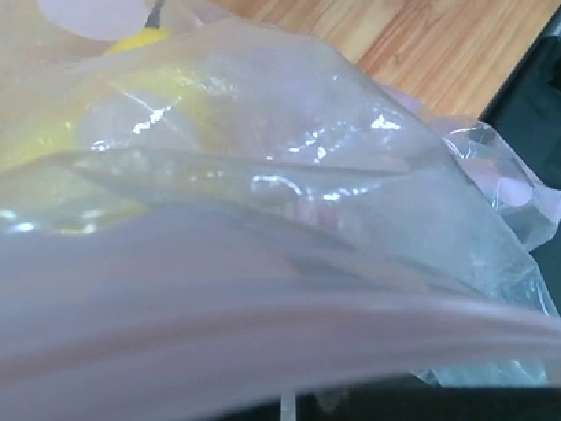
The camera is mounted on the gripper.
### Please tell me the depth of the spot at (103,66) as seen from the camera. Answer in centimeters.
21.3 cm

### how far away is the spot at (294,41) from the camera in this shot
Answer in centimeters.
24.4 cm

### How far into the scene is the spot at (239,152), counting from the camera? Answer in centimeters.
22.1 cm

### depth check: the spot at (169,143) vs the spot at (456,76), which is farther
The spot at (456,76)

